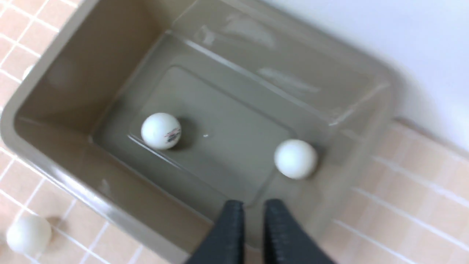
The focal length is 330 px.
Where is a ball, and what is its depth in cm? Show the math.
Position in the image: (295, 156)
Edge pixels: (274, 152), (315, 165)
Size in the image = √((315 - 274)² + (165 - 152)²) = 43 px
True size ≈ 4.3 cm
Distance from the camera = focal length · true size / size in the image = 330 · 4.3 / 43 = 33.0 cm
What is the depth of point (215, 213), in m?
0.356
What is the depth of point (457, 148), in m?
0.350
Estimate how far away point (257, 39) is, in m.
0.333
